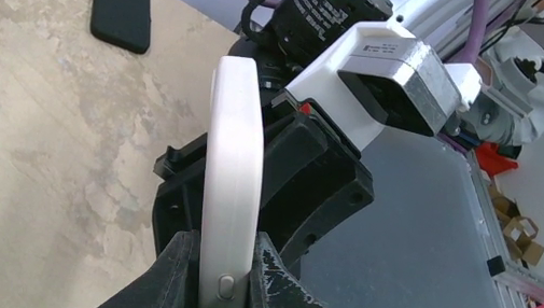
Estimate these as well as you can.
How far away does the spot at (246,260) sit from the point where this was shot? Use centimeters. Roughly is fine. Along the camera's viewing axis, the spot at (246,260) is 10 cm out.
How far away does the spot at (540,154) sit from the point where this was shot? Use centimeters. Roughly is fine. Along the camera's viewing axis, the spot at (540,154) is 309 cm out.
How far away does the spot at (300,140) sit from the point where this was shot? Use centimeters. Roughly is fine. Along the camera's viewing axis, the spot at (300,140) is 22 cm out.
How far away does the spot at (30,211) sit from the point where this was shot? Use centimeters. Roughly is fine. Along the camera's viewing axis, the spot at (30,211) is 38 cm out.
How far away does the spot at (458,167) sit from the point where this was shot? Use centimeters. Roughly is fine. Along the camera's viewing axis, the spot at (458,167) is 96 cm out.
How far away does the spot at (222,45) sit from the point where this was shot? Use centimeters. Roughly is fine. Along the camera's viewing axis, the spot at (222,45) is 70 cm out.
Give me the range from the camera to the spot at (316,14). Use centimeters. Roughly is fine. By my estimate, the spot at (316,14) is 27 cm from the camera.
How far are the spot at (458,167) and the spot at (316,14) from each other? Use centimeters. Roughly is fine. A string stretched from the spot at (458,167) to the spot at (316,14) would measure 79 cm.
